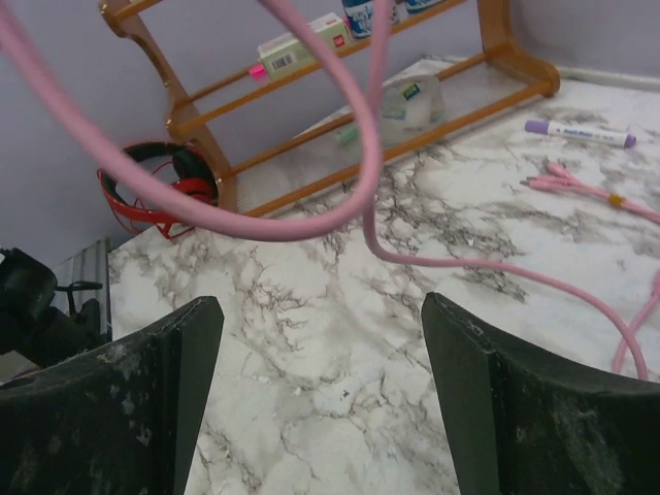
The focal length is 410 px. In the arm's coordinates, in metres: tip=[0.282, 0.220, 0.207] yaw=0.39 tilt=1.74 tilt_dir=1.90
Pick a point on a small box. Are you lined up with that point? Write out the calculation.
Small box: at (285, 56)
Going straight down, the gripper lands at: (422, 494)
Error right in the image ≈ -0.057 m
Error up in the image ≈ 0.440 m
Image right, in the arm's axes = (cos(yaw), sin(yaw)) = (cos(0.39), sin(0.39)) = (0.925, 0.380)
Image up, in the arm's axes = (-sin(yaw), cos(yaw)) = (-0.380, 0.925)
Move = error right × image right + error up × image up = -0.057 × (0.925, 0.380) + 0.440 × (-0.380, 0.925) = (-0.220, 0.385) m
Goal = tip + move = (0.282, 0.220) + (-0.220, 0.385) = (0.062, 0.605) m
Length of the move = √((-0.220)² + 0.385²) = 0.443 m
Lined up (within 0.02 m)? 0.443 ≥ 0.02, so no
